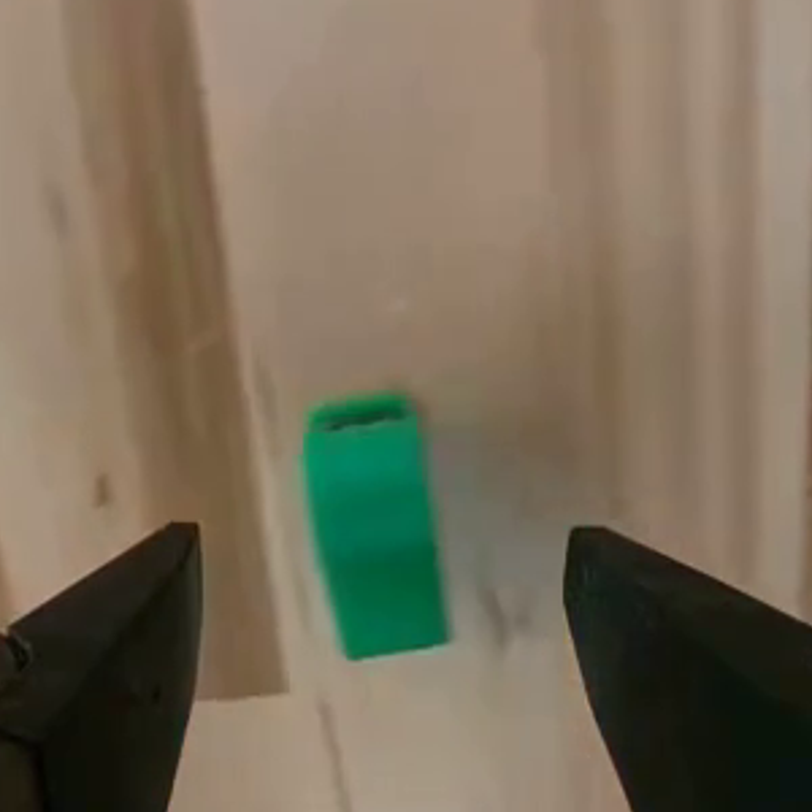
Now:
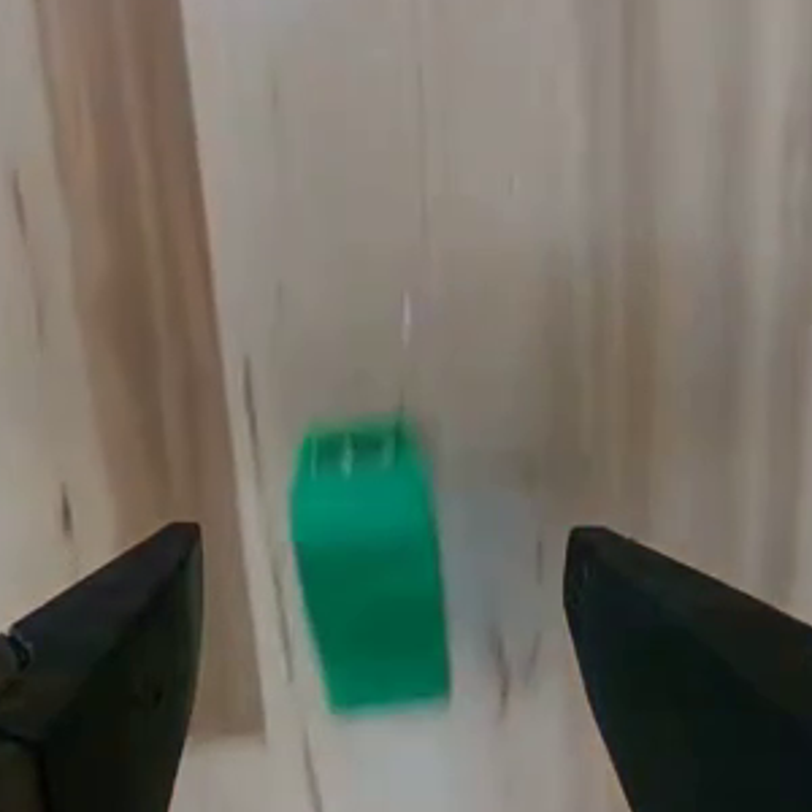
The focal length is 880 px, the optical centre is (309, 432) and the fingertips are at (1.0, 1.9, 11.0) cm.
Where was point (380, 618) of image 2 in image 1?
[385, 577]
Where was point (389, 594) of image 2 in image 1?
[392, 555]
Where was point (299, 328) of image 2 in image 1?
[307, 319]
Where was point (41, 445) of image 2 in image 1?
[81, 428]
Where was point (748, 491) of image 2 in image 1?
[709, 447]
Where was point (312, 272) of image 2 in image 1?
[317, 268]
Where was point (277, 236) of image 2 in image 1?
[285, 237]
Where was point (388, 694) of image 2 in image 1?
[394, 645]
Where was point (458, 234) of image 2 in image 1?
[443, 231]
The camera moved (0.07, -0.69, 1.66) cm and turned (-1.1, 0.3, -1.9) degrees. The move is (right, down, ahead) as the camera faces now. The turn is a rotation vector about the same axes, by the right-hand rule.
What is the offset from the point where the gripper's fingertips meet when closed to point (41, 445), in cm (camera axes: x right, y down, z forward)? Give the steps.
In image 1: (81, 428)
Lens distortion: small
Without the rotation = (81, 428) rotated by (1.1, -0.3, 1.9) degrees = (77, 403)
Parallax in y = 403 − 445 = -42 px
Pixels from centre = 403 − 432 = -29 px
Depth = (focal length × move down − pixels from centre × move ahead) ÷ parallax = (880 × (-0.69) − (-29) × 1.66) ÷ (-42) = (-607.2 − (-48.14)) ÷ (-42) = -559.06 ÷ (-42) = 13.3 cm
Right of the camera = (x − centre x) × depth ÷ focal length = (41 − 309) × 13.3 ÷ 880 = -4.1 cm
Down from the camera = (y − centre y) × depth ÷ focal length = (445 − 432) × 13.3 ÷ 880 = 0.2 cm
Offset = (right, down, depth) − fingertips = (-4.1, 0.2, 13.3) − (1.0, 1.9, 11.0) = (-5.1, -1.7, 2.3) cm
Is that point where the fingertips would close? no
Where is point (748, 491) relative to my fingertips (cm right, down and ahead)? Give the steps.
In image 1: (709, 447)
Lens distortion: small
Without the rotation = (709, 447) rotated by (1.1, -0.3, 1.9) degrees = (703, 443)
Parallax in y = 443 − 491 = -48 px
Pixels from centre = 443 − 432 = 11 px
Depth = (focal length × move down − pixels from centre × move ahead) ÷ parallax = (880 × (-0.69) − 11 × 1.66) ÷ (-48) = (-607.2 − 18.26) ÷ (-48) = -625.46 ÷ (-48) = 13.0 cm
Right of the camera = (x − centre x) × depth ÷ focal length = (748 − 309) × 13.0 ÷ 880 = 6.5 cm
Down from the camera = (y − centre y) × depth ÷ focal length = (491 − 432) × 13.0 ÷ 880 = 0.9 cm
Offset = (right, down, depth) − fingertips = (6.5, 0.9, 13.0) − (1.0, 1.9, 11.0) = (5.5, -1.0, 2.0) cm
Is that point where the fingertips would close? no
